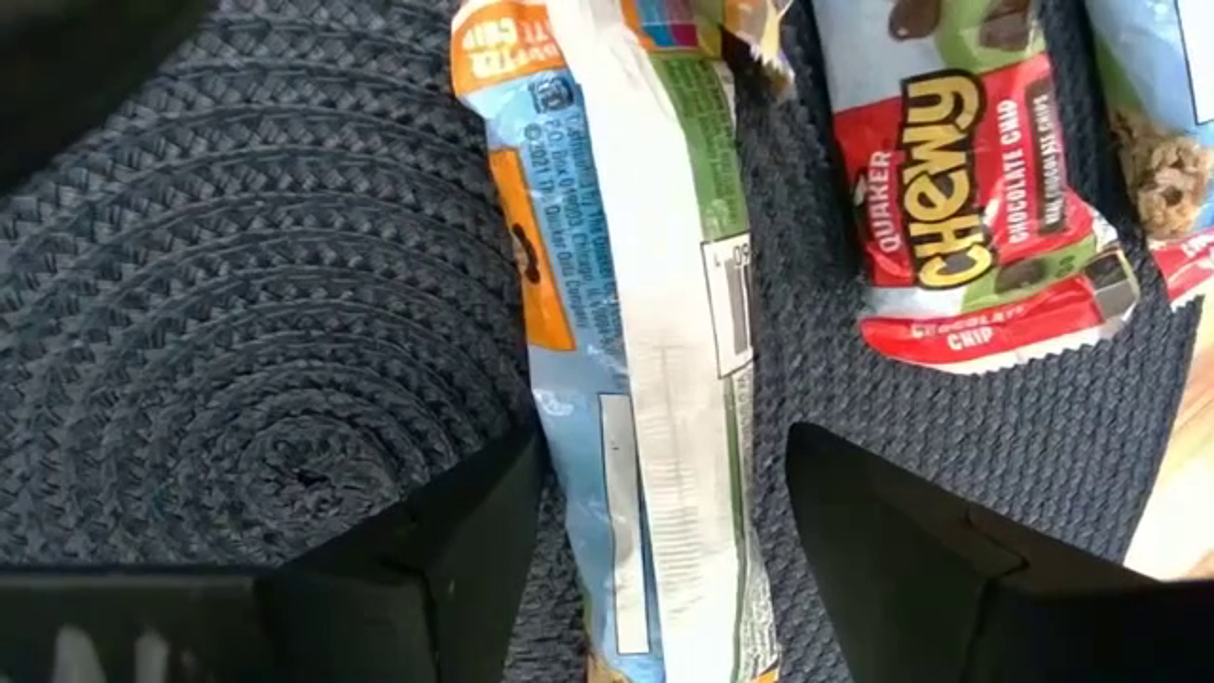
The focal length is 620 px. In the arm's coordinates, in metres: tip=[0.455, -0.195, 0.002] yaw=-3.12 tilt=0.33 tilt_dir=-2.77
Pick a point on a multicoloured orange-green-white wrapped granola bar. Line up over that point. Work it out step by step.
Multicoloured orange-green-white wrapped granola bar: at (636, 361)
Going straight down, the gripper lands at: (668, 453)
Error right in the picture: about -0.012 m
Error up in the picture: about 0.022 m
Picture right, in the arm's axes = (cos(yaw), sin(yaw)) = (cos(-3.12), sin(-3.12)) = (-1.000, -0.022)
Picture up, in the arm's axes = (-sin(yaw), cos(yaw)) = (0.022, -1.000)
Move = error right * picture right + error up * picture up = -0.012 * (-1.000, -0.022) + 0.022 * (0.022, -1.000) = (0.012, -0.022) m
Target = tip + move = (0.455, -0.195) + (0.012, -0.022) = (0.467, -0.217) m
Length of the move = sqrt(0.012^2 + (-0.022)^2) = 0.025 m
Lined up already (within 0.02 m)? 0.025 >= 0.02, so no
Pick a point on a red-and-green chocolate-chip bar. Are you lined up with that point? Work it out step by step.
Red-and-green chocolate-chip bar: at (977, 190)
Going straight down, the gripper lands at: (668, 453)
Error right in the picture: about 0.047 m
Error up in the picture: about 0.046 m
Picture right, in the arm's axes = (cos(yaw), sin(yaw)) = (cos(-3.12), sin(-3.12)) = (-1.000, -0.022)
Picture up, in the arm's axes = (-sin(yaw), cos(yaw)) = (0.022, -1.000)
Move = error right * picture right + error up * picture up = 0.047 * (-1.000, -0.022) + 0.046 * (0.022, -1.000) = (-0.046, -0.047) m
Target = tip + move = (0.455, -0.195) + (-0.046, -0.047) = (0.409, -0.242) m
Length of the move = sqrt((-0.046)^2 + (-0.047)^2) = 0.066 m
Lined up (within 0.02 m)? 0.066 >= 0.02, so no
